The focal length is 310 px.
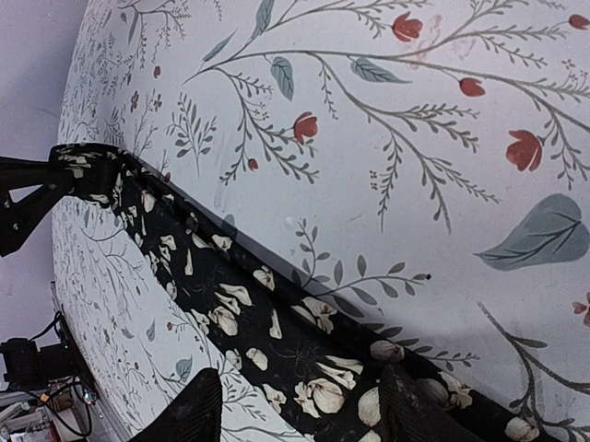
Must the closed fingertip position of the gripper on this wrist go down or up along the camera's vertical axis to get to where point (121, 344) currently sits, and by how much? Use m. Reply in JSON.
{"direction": "down", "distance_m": 0.072}

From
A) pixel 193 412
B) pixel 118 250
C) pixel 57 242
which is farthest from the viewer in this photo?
pixel 57 242

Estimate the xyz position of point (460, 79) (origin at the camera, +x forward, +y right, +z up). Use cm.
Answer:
(8.0, 5.0, 4.2)

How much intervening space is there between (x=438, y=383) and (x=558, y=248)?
56 millimetres

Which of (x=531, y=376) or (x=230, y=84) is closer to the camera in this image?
(x=531, y=376)

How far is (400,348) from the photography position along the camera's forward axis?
9.6 centimetres

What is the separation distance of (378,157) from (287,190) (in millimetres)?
40

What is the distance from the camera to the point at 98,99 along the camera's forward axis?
0.926 ft

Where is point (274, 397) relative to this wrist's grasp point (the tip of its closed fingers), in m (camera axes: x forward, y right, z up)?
(0.031, -0.011, -0.027)

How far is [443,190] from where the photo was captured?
0.09m

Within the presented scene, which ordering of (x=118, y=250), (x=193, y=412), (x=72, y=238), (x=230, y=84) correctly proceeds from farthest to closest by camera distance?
1. (x=72, y=238)
2. (x=118, y=250)
3. (x=230, y=84)
4. (x=193, y=412)

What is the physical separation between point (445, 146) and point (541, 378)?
0.257ft

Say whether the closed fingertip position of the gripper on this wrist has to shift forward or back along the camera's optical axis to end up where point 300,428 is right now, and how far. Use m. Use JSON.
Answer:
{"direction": "forward", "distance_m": 0.023}

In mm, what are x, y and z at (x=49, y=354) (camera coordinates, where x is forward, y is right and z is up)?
(391, -426, -234)

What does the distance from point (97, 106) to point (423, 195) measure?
0.34m

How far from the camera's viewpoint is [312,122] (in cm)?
11.4

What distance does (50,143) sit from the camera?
1.595 feet

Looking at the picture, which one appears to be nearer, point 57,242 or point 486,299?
point 486,299

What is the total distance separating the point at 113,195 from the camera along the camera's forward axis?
0.22m

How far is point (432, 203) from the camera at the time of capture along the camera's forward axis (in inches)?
3.51

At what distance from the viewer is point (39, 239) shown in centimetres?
51.6

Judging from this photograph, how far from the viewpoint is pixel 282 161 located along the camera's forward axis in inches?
4.89

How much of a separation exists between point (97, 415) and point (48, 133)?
549 millimetres

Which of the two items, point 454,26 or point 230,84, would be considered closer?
point 454,26

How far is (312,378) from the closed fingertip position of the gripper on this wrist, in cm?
1.9

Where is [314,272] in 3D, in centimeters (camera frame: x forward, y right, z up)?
(11.7, 0.7, -2.0)
